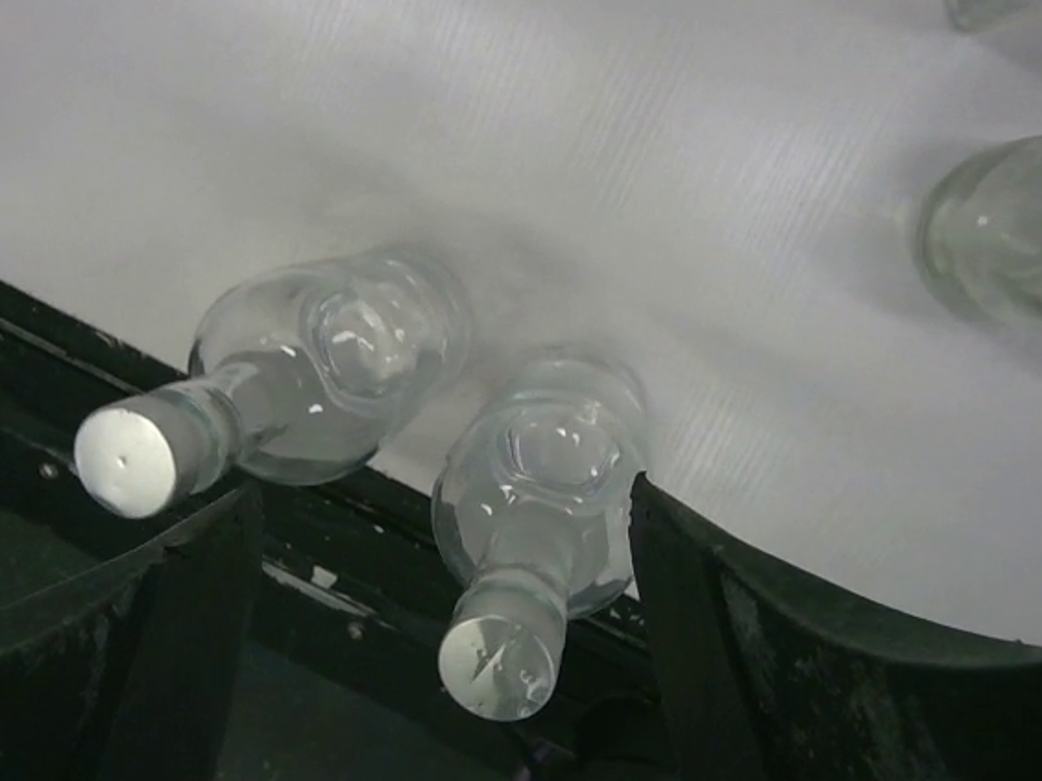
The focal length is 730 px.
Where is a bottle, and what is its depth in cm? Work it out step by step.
Position in the image: (318, 359)
Endpoints: (250, 281), (292, 482)
Apparent size = sqrt((292 - 250)^2 + (482 - 281)^2) = 205 px
Actual size ≈ 8.1 cm
Depth = focal length * actual size / apparent size = 730 * 8.1 / 205 = 28.8 cm
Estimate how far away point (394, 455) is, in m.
0.447
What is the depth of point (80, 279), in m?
0.460
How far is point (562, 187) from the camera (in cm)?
38.8
